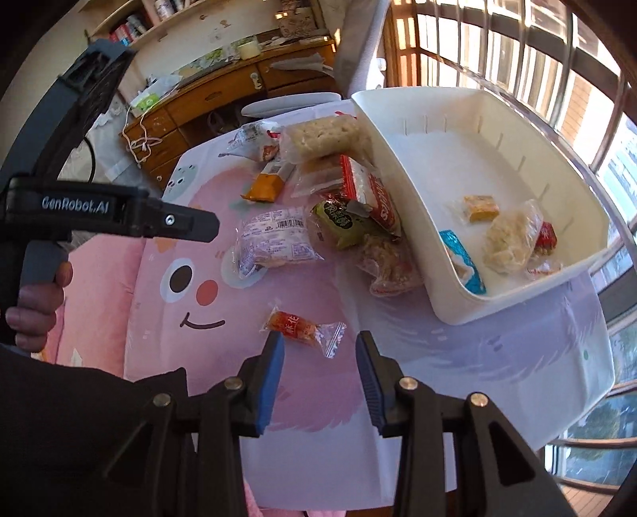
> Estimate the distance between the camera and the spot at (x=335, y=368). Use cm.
20.7cm
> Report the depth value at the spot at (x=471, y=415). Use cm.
5.8cm
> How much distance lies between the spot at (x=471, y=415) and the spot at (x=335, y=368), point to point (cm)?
15.8cm
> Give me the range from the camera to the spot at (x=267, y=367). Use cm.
9.2cm
